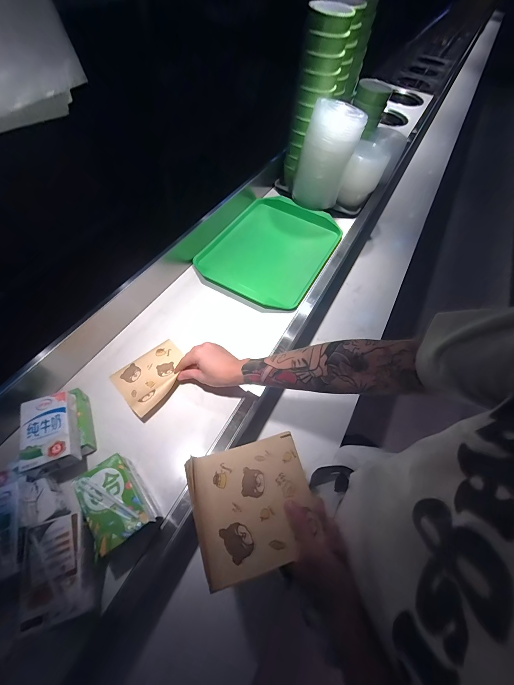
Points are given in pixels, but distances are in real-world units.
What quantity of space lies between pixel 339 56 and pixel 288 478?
3.165ft

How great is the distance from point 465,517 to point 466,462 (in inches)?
1.91

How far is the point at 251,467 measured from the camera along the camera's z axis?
380 millimetres

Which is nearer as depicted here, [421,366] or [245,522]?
[421,366]

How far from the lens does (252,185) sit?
1.009m

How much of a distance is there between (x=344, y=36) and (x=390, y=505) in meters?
0.984

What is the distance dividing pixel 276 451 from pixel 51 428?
335 millimetres

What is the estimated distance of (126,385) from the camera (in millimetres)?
556

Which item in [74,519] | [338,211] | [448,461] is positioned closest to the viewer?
[448,461]

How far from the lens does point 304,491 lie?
0.363 metres

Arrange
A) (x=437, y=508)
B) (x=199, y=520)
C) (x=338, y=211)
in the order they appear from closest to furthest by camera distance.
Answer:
(x=437, y=508) < (x=199, y=520) < (x=338, y=211)

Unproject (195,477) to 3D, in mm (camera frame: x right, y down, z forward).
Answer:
(-78, 170, 360)

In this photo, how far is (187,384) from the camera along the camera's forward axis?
1.856 ft

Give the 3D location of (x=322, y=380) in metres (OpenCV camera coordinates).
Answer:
(0.093, 0.054, 0.405)

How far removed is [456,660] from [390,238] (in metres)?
1.182

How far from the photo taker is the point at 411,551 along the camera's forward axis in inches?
11.00

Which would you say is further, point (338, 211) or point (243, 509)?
point (338, 211)

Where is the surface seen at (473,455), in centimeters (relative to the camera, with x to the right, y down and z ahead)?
(18.9, 9.9, 25.1)

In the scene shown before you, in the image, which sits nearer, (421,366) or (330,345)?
(421,366)

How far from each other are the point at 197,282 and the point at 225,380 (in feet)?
1.049

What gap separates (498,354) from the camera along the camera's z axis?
0.246 metres

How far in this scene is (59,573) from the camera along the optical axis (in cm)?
33.8

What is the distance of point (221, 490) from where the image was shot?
1.170ft
